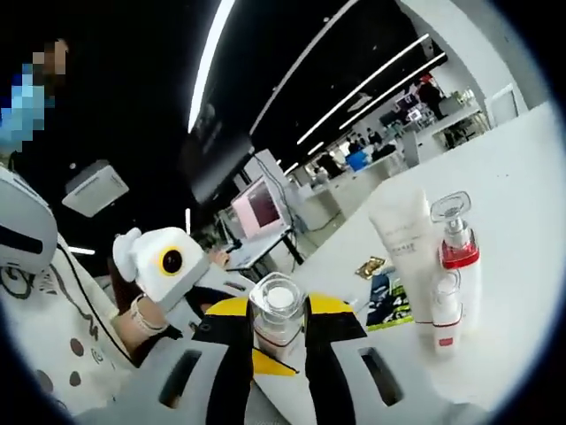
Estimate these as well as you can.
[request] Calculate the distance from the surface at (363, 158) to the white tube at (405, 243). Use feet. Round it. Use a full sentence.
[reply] Measured in 3D, the distance from the surface at (363, 158) to the white tube at (405, 243) is 9 feet.
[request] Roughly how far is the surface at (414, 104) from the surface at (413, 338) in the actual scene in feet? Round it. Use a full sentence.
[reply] The actual distance between the surface at (414, 104) and the surface at (413, 338) is close to 16 feet.
